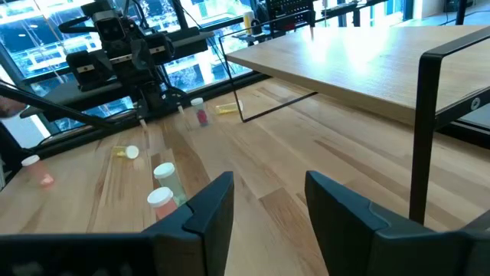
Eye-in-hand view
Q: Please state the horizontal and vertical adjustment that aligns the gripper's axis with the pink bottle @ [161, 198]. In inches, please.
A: 4 to the left, 4 down
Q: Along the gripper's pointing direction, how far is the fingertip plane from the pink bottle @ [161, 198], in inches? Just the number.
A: 5
